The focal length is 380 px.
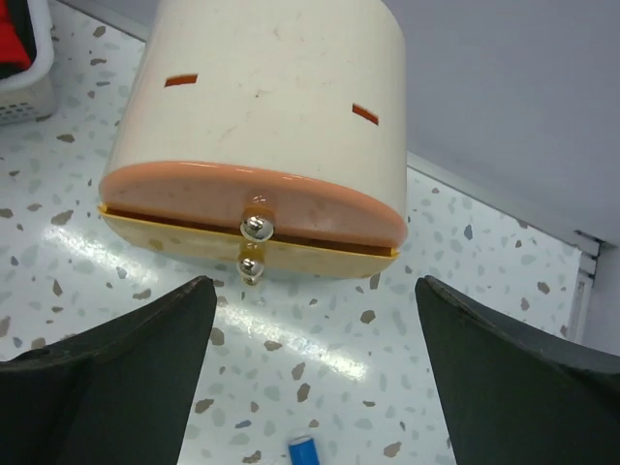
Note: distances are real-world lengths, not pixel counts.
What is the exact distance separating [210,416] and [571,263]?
50.2 centimetres

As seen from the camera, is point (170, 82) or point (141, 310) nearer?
point (141, 310)

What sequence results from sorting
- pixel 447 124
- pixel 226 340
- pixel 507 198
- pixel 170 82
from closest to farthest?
pixel 170 82 → pixel 226 340 → pixel 447 124 → pixel 507 198

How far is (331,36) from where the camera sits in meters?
0.244

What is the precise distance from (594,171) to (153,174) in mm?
460

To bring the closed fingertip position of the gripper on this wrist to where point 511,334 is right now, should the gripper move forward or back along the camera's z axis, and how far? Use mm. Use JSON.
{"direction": "back", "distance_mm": 62}

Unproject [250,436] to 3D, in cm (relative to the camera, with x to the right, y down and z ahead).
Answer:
(-7.0, 20.6, 39.5)

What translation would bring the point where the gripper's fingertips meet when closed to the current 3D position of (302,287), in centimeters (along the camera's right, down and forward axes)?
(-1.6, 3.9, 29.8)

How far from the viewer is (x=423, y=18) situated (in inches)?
13.51

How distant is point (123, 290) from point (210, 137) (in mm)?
278

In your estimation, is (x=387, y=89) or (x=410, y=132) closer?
(x=387, y=89)

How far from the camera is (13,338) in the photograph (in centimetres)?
38.2

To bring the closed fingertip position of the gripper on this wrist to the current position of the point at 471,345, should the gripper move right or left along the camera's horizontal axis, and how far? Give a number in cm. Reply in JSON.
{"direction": "right", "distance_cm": 4.2}

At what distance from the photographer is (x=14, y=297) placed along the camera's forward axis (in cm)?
39.2

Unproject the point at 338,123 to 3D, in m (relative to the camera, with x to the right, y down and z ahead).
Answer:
(0.012, -0.068, 0.227)

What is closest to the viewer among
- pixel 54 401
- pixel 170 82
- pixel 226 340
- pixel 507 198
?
pixel 54 401

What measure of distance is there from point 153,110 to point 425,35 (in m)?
0.267

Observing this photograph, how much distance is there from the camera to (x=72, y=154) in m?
0.444

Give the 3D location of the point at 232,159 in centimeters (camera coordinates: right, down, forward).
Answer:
(-4.5, -4.2, 20.4)

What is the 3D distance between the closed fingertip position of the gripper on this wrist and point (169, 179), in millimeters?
117

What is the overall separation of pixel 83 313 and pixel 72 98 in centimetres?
26.5

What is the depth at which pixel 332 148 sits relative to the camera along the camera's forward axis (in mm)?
220

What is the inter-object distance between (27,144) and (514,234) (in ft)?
2.037

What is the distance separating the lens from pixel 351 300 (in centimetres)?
45.3

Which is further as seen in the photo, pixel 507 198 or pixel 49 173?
pixel 507 198

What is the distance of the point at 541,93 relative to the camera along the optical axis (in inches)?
14.34

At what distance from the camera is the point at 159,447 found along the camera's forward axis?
10.0cm
